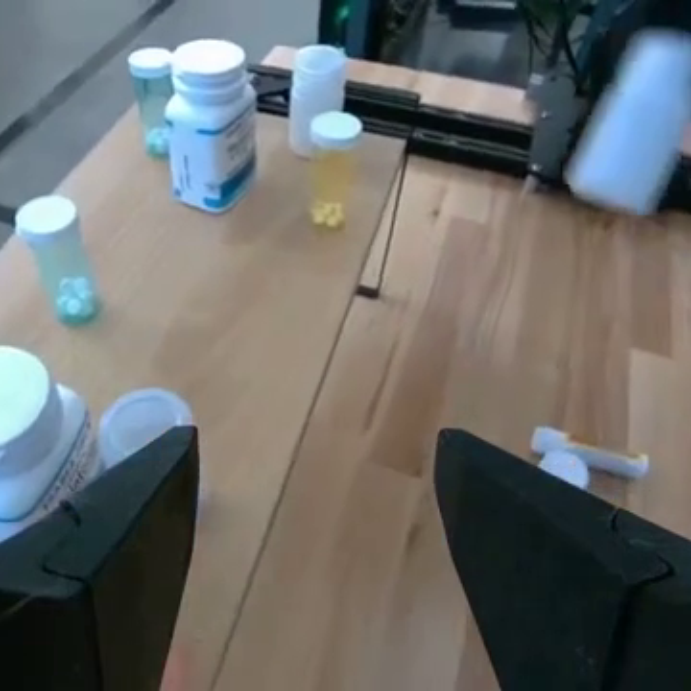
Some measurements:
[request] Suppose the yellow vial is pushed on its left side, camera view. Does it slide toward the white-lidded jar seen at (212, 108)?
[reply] no
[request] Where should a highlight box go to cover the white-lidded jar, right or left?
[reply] left
